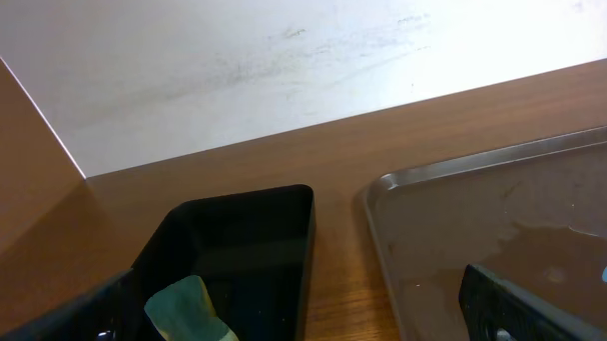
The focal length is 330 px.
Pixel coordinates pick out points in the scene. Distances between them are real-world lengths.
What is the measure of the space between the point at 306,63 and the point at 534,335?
55.4 cm

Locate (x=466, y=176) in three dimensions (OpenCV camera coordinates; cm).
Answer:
(19.1, 0.7, 37.9)

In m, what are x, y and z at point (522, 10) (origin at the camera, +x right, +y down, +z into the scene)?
(0.351, -0.257, 0.515)

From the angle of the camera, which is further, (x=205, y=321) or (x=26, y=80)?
(x=26, y=80)

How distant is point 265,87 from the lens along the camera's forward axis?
0.596 metres

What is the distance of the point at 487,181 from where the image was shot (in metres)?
0.362

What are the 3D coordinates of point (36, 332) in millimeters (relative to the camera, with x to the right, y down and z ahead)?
(-50, 31, 61)

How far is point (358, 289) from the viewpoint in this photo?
11.42 inches

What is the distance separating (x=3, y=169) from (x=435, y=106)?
74.9 cm

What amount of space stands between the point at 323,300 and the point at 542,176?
270 millimetres

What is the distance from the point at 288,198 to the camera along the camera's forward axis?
0.375 metres

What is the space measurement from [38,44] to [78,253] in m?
0.392

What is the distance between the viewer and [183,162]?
2.103ft

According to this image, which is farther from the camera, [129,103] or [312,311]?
[129,103]

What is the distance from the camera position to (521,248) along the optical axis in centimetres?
28.0

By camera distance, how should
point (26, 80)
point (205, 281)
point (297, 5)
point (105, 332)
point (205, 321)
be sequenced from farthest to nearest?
point (26, 80), point (297, 5), point (205, 281), point (205, 321), point (105, 332)

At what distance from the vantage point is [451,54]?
55.5 cm

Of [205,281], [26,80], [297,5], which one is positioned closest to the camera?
[205,281]

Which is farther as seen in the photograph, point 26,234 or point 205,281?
point 26,234

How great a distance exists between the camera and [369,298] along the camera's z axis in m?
0.279

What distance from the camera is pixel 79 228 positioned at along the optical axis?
0.523m

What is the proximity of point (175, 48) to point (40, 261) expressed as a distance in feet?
1.292

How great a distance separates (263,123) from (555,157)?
0.456 m
